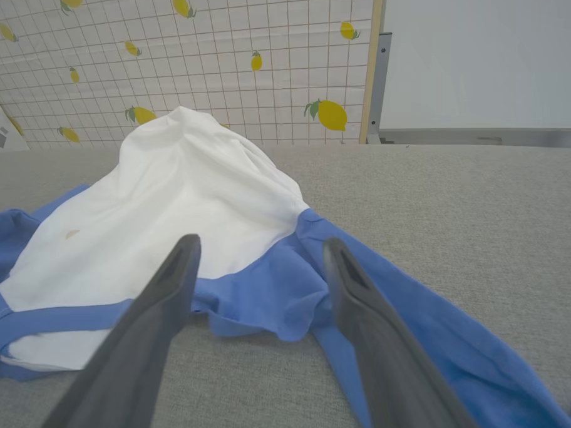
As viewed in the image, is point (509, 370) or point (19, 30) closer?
point (509, 370)

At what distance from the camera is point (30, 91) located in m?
0.949

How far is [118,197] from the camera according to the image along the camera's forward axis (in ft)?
0.933

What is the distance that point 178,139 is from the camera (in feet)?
1.041

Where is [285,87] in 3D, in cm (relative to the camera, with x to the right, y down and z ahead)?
(-0.1, -35.2, 86.6)

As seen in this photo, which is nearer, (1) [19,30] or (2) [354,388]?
(2) [354,388]

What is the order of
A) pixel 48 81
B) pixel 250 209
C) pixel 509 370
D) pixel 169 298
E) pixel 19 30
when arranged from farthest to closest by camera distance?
pixel 48 81 → pixel 19 30 → pixel 250 209 → pixel 509 370 → pixel 169 298

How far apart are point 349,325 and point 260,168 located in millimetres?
214

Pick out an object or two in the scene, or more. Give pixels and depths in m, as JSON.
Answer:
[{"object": "garment", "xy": [174, 199], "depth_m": 0.297}, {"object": "lemon-patterned grid panel", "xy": [226, 54], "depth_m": 0.825}, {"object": "pale wall", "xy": [506, 54], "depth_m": 0.917}]

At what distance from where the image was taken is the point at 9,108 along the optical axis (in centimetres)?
99.7

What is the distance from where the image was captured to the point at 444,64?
952mm

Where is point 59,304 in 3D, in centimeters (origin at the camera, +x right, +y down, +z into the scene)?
(-16.9, 6.8, 21.2)

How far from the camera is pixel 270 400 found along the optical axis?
184 mm

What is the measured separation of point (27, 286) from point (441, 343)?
279 mm

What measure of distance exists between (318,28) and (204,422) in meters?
0.837

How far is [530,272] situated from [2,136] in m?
1.581

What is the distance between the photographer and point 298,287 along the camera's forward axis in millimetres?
219

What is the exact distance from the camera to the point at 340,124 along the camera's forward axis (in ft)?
3.003
